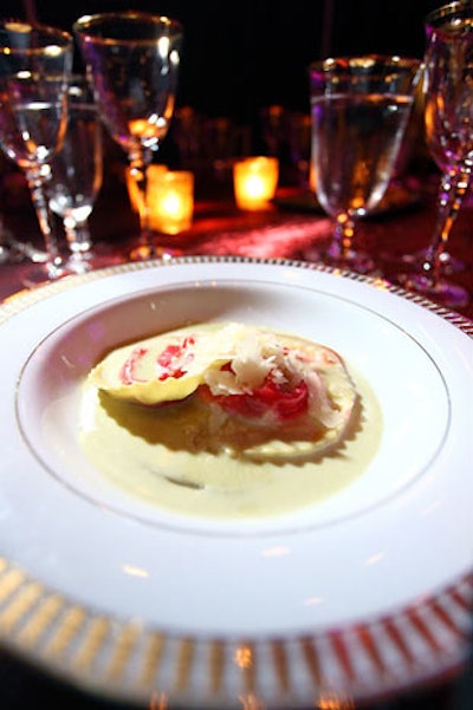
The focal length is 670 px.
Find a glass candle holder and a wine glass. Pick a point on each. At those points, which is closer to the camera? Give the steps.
Glass candle holder: pixel (170, 201), depth: about 61.8 cm
Wine glass: pixel (133, 91), depth: about 51.2 cm
Compare the depths: 51.2 < 61.8
Closer to the camera: wine glass
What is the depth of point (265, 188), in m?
0.701
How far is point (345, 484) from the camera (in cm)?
31.9
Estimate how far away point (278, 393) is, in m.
0.355
